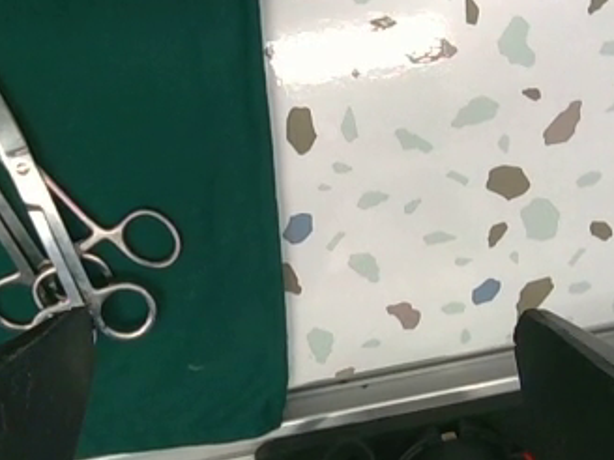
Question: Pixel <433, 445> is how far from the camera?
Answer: 376 mm

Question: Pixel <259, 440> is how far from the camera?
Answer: 376 mm

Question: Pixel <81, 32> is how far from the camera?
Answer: 274 mm

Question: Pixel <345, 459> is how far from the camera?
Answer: 382 mm

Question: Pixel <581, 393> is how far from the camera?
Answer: 113 mm

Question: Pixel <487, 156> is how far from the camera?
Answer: 324 mm

